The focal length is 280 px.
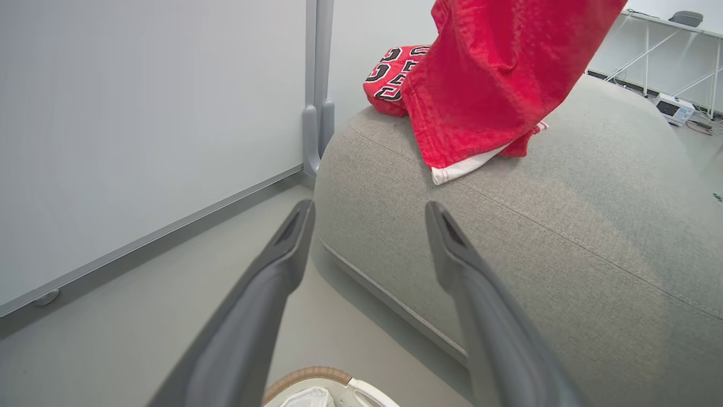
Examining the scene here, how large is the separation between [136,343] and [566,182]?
25.61 inches

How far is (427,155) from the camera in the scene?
0.326 m

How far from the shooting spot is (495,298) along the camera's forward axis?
0.213 feet

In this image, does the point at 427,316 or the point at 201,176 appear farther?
the point at 201,176

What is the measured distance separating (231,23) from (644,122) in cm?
74.7

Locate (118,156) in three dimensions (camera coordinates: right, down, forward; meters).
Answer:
(-0.369, -0.055, 0.403)

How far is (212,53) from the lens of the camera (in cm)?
44.5

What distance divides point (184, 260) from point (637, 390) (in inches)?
27.53

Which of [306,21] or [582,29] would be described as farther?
[306,21]

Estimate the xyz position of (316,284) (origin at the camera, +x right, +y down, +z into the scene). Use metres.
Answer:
(-0.091, 0.183, 0.549)

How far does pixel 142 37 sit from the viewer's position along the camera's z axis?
36.0 centimetres

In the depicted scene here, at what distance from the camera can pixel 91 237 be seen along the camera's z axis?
41.9 centimetres

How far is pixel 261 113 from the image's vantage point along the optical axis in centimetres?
57.4

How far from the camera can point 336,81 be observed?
706 millimetres

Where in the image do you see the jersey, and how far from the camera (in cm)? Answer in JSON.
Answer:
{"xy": [389, 70], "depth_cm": 40.0}

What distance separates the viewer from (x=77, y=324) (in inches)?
16.57

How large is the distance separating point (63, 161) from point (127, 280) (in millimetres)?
254

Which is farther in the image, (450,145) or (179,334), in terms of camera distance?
(179,334)
